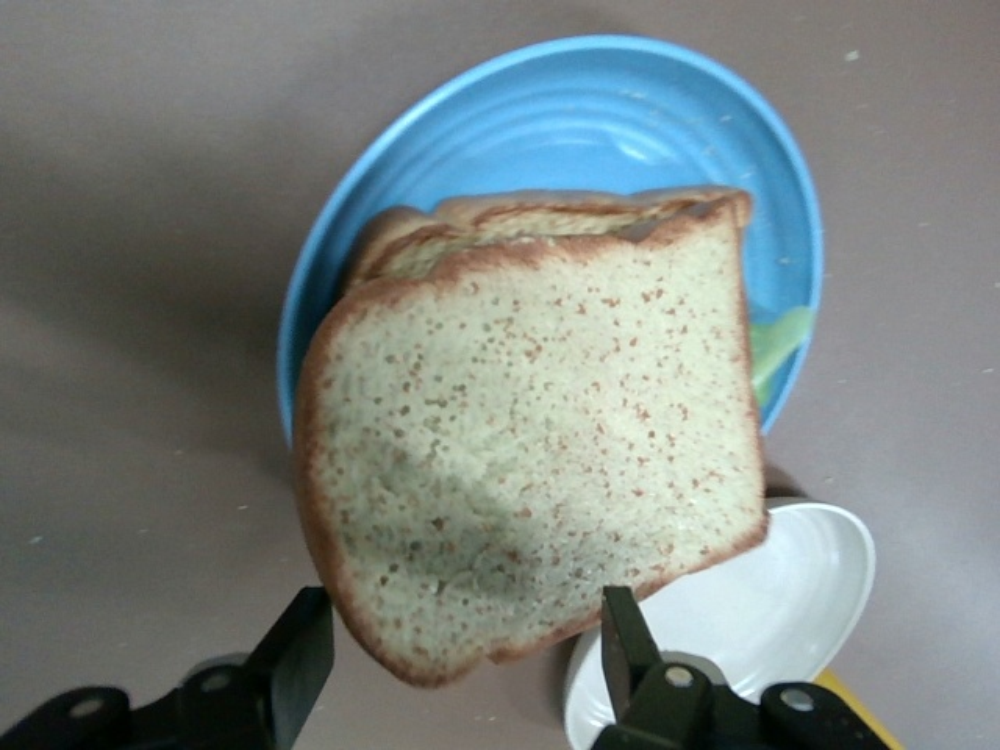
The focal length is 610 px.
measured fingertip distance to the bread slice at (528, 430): 2.1 inches
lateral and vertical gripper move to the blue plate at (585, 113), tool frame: right 1.4 inches and up 5.6 inches
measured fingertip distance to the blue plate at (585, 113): 5.9 inches
